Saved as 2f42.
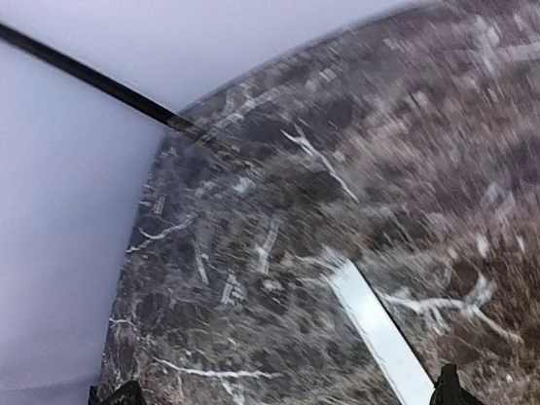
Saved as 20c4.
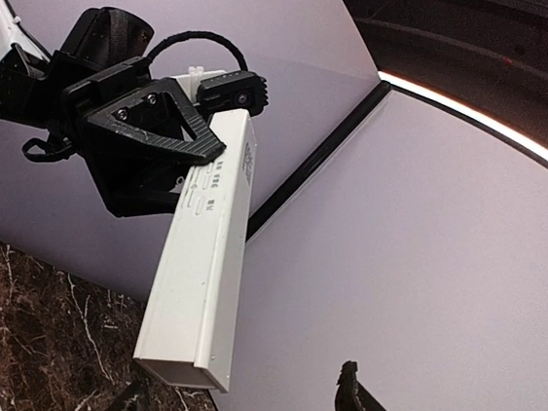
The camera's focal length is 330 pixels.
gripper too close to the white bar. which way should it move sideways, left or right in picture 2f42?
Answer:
left
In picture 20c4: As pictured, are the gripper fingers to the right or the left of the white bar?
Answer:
right
